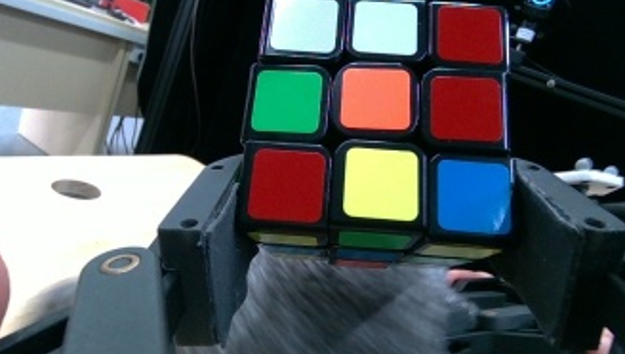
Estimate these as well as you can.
farther one between the spot at (x=77, y=153) and the puzzle cube at (x=380, y=130)	spot at (x=77, y=153)
the spot at (x=6, y=212) distance from the puzzle cube at (x=380, y=130) (centimetres)	40.6
the spot at (x=6, y=212) depth (centimetres)	37.3
